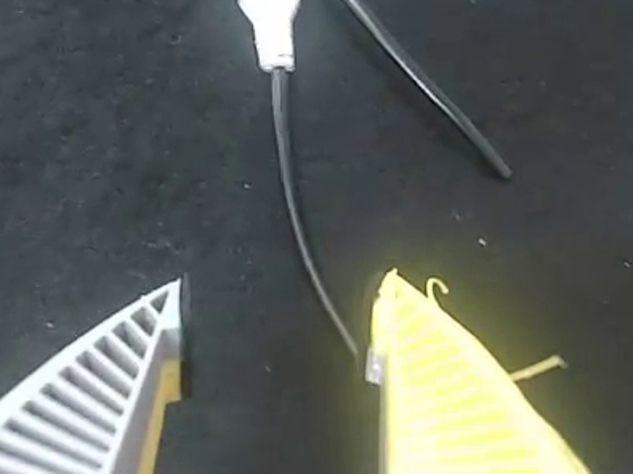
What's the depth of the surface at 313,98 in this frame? Around 0.220 metres.
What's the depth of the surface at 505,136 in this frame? Around 0.229 metres.
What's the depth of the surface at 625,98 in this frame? Around 0.244 metres.
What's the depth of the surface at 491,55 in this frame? Around 0.241 metres.
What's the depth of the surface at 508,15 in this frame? Around 0.248 metres.
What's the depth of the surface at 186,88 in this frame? Around 0.212 metres.
